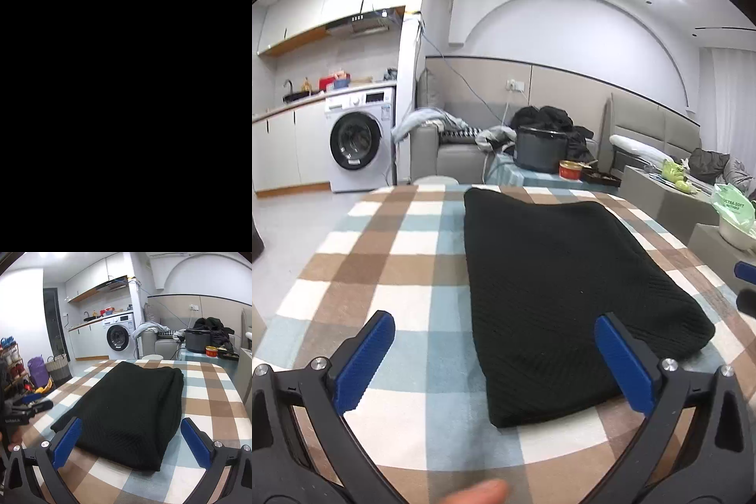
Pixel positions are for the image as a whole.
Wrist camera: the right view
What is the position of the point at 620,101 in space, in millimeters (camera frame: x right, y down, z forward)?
(1519, -1916, 2385)

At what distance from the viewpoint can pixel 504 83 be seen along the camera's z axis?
7.131 ft

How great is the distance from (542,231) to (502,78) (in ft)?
8.433

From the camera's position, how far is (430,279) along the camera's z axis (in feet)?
0.910

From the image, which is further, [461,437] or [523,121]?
[523,121]

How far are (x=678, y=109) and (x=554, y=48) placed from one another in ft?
7.152

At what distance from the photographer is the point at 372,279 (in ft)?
0.855

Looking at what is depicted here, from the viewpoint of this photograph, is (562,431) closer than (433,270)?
Yes

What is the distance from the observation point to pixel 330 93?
4.258 ft

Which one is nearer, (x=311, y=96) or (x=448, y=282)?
(x=448, y=282)

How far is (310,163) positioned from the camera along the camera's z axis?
161.3 cm

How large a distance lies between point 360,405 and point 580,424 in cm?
17.3

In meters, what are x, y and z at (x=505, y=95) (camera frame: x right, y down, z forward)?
(0.039, -1.723, 2.244)

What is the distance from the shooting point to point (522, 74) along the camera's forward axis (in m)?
2.150

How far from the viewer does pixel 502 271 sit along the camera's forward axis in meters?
0.274

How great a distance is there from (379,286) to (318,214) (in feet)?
5.903

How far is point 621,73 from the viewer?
2.204 metres
